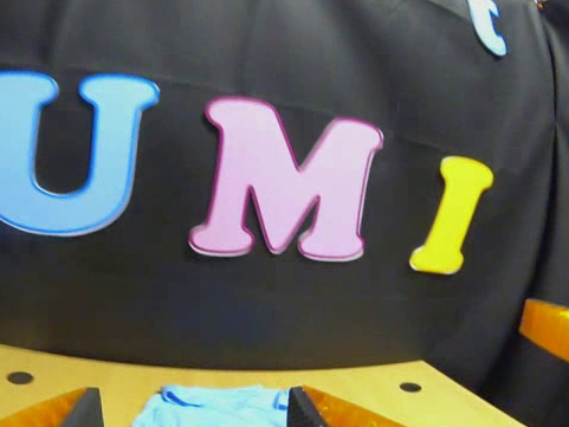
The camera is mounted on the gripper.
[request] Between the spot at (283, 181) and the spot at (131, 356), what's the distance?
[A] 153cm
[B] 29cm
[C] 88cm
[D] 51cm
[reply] [D]
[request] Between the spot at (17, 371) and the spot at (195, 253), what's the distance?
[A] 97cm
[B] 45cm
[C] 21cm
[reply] [B]
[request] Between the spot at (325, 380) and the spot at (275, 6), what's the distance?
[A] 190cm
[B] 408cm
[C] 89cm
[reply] [C]
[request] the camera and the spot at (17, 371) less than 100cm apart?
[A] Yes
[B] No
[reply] [A]
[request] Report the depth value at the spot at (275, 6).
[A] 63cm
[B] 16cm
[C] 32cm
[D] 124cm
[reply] [A]
